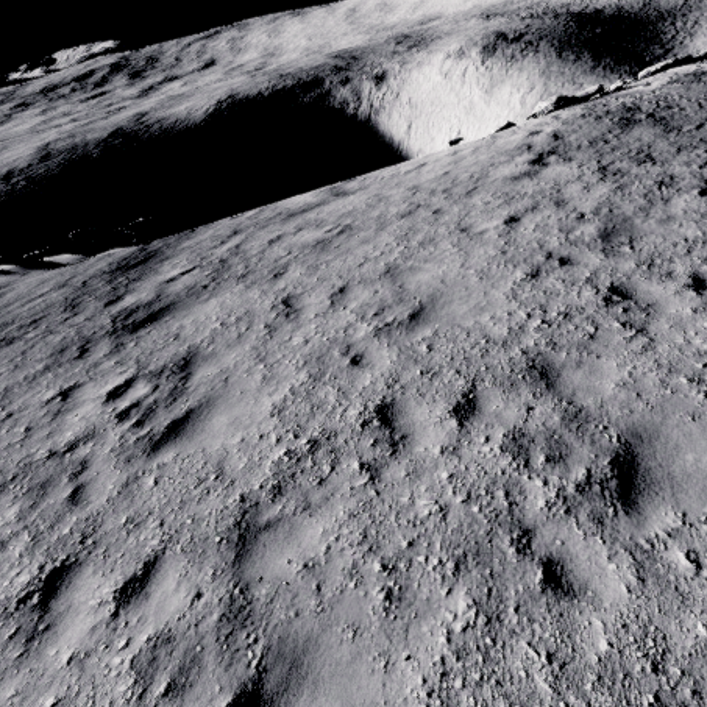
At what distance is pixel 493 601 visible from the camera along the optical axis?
14.0 ft

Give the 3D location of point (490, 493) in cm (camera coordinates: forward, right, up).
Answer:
(512, 141, -143)

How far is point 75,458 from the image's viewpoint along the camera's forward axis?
7280 millimetres

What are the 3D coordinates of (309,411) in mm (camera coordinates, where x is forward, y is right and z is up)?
(6884, -589, -781)

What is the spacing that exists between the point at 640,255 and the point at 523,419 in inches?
171

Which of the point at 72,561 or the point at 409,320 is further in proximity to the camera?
the point at 409,320

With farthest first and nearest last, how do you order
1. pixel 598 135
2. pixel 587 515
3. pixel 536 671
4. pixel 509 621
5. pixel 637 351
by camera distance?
1. pixel 598 135
2. pixel 637 351
3. pixel 587 515
4. pixel 509 621
5. pixel 536 671

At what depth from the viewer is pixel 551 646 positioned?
3.88m

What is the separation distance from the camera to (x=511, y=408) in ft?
19.8

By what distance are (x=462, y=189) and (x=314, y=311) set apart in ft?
19.9

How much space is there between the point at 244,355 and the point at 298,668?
5.19m

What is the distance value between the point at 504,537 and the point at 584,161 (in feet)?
36.1

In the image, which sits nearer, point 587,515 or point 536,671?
point 536,671

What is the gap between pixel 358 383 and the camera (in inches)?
281

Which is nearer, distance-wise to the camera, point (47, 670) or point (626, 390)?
point (47, 670)

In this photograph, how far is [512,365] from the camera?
6.64 metres

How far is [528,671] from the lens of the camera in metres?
3.78

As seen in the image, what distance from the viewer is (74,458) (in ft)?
23.9

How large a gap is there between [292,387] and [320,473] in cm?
183

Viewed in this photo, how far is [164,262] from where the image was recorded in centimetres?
1344

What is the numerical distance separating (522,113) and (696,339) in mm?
71845

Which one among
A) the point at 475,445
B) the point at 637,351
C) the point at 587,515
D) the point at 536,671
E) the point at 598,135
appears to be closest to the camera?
the point at 536,671

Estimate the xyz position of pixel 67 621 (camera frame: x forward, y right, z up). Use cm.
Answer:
(513, -282, -265)
